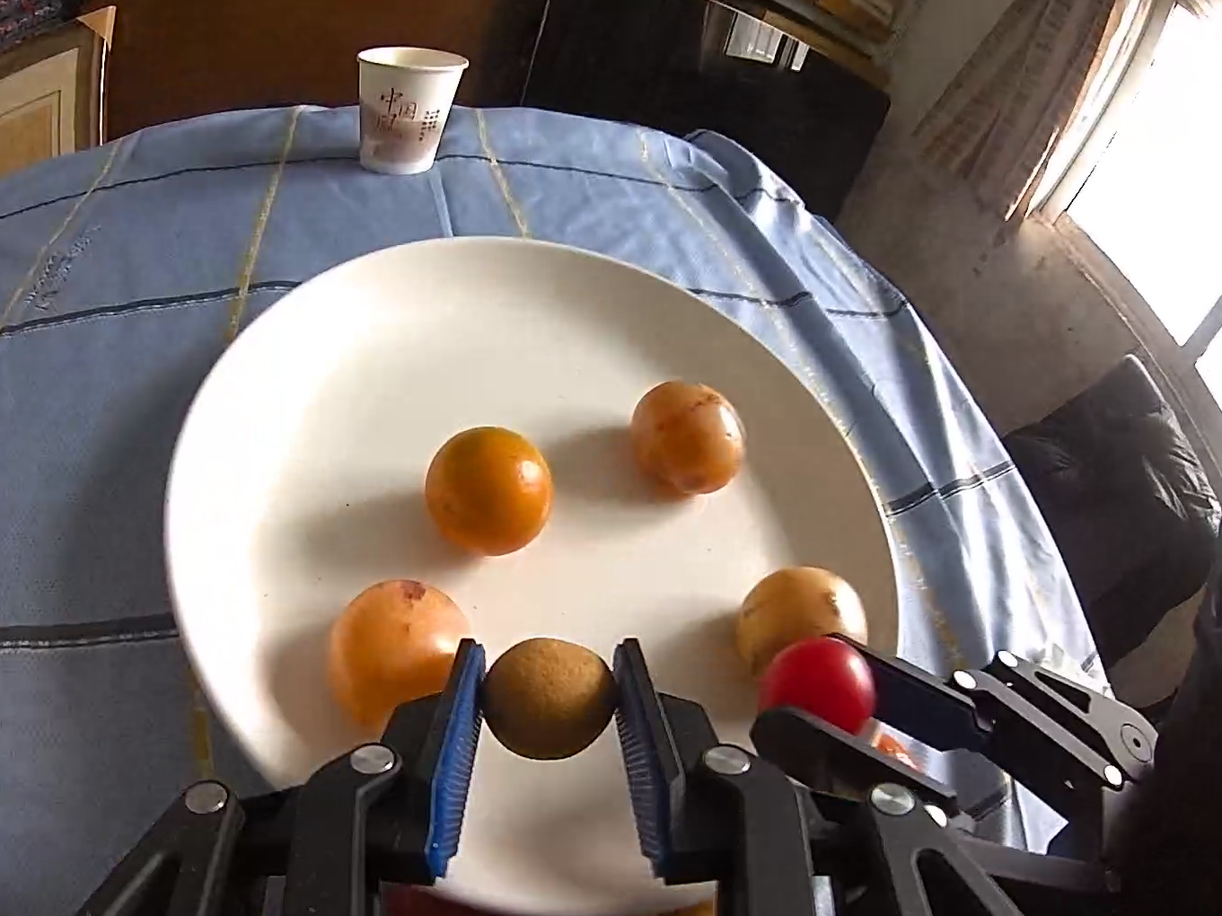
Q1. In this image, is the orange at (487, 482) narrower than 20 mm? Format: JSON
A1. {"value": false}

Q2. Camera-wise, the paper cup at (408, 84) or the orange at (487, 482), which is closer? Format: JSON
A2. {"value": "orange"}

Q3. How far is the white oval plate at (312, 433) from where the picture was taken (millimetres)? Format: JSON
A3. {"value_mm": 175}

